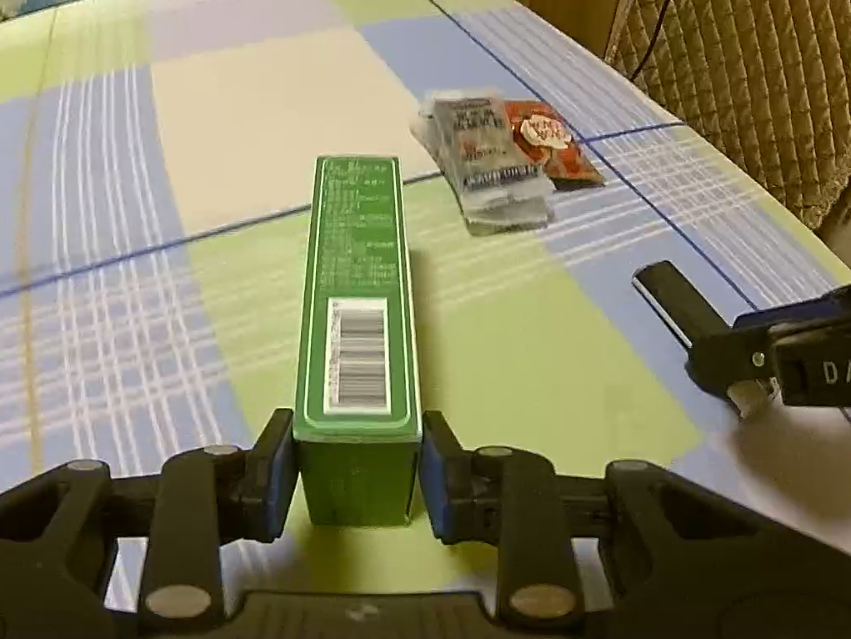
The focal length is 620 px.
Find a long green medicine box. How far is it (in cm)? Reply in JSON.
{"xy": [359, 278], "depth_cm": 17.0}
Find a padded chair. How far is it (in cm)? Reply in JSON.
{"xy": [787, 19], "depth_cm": 57.5}
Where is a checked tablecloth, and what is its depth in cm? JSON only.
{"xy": [112, 261], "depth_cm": 25.6}
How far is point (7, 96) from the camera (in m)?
0.350
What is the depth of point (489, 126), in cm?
29.2
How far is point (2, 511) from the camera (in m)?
0.075
